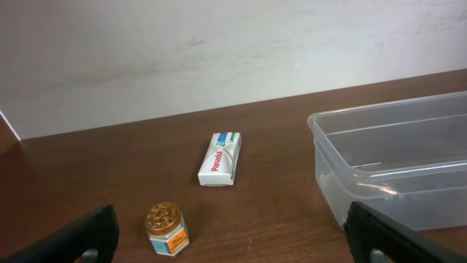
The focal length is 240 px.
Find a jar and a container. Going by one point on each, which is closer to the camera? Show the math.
Jar: at (166, 226), depth ≈ 24.8 cm
Container: at (391, 145), depth ≈ 34.0 cm
Depths: 24.8 < 34.0
Closer to the camera: jar
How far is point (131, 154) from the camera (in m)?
0.481
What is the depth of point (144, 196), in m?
0.367
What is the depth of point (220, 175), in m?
0.350
